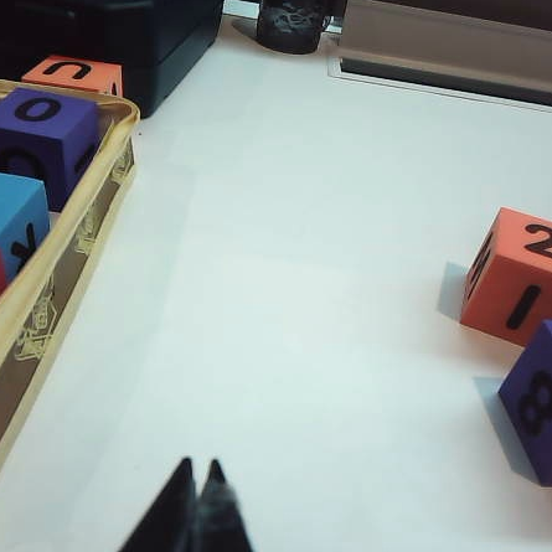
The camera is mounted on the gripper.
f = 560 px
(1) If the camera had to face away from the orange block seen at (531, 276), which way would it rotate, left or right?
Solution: left
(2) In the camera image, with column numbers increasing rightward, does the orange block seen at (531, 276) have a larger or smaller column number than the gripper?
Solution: larger
